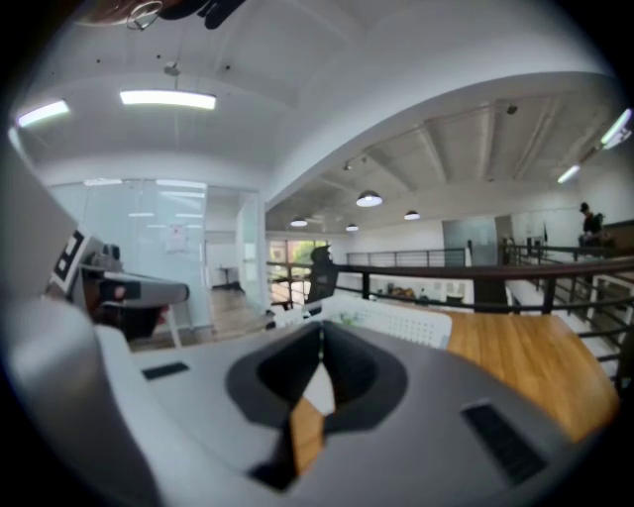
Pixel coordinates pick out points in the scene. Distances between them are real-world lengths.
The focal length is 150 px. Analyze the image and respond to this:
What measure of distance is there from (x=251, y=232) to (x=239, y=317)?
5.606 ft

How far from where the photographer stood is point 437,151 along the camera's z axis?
3035 millimetres

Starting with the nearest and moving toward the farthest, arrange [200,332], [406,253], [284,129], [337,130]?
[337,130], [200,332], [284,129], [406,253]

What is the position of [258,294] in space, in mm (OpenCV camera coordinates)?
(-1224, 889, 2733)

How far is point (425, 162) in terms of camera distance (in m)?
3.678

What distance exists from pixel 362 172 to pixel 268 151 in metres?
2.910

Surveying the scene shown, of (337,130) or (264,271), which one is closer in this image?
(337,130)

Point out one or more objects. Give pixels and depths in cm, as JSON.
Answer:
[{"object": "basket", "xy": [396, 319], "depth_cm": 35.0}]

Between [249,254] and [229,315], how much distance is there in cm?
132.7

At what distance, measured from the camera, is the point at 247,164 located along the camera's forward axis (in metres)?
2.519

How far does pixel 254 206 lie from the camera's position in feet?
9.199

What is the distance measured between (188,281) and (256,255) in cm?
124.6

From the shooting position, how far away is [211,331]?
187.0 centimetres

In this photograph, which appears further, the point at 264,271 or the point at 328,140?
the point at 264,271

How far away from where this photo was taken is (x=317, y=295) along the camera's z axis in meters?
1.337

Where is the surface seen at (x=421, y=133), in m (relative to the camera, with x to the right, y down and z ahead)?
(2.359, -2.719, 2.543)

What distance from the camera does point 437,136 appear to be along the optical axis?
251.6 cm

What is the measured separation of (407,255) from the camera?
619.6cm
